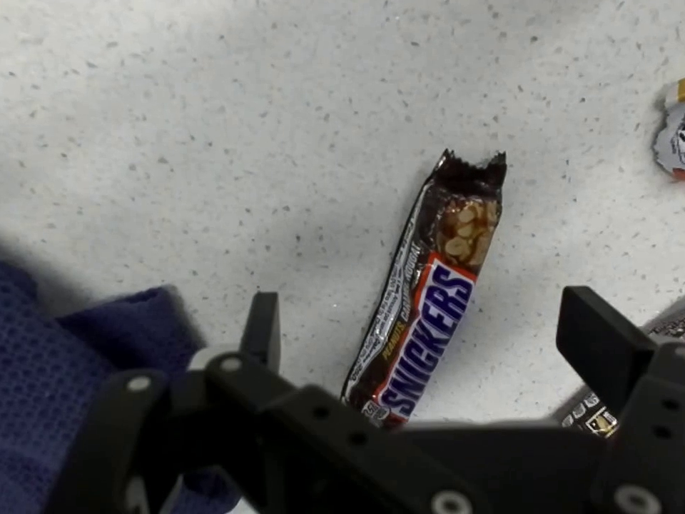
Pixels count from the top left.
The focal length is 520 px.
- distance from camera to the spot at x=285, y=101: 192 millimeters
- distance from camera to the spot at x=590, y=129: 209 millimeters
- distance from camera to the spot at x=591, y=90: 201 millimeters
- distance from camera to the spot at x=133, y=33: 176 millimeters
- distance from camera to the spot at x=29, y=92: 182 millimeters
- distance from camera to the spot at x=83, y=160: 195 millimeters
